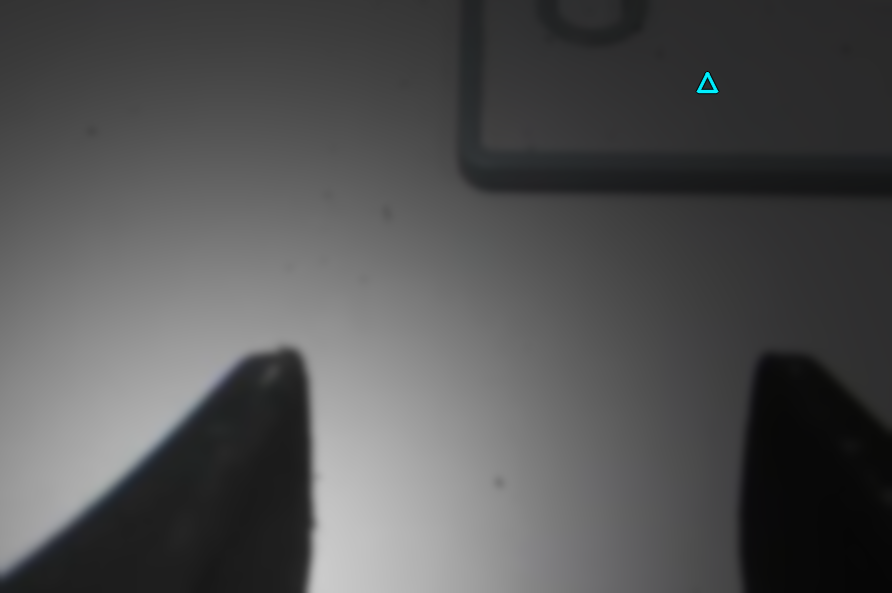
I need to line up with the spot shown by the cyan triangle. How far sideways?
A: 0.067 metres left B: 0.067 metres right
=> B
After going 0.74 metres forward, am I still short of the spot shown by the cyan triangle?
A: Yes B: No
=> B
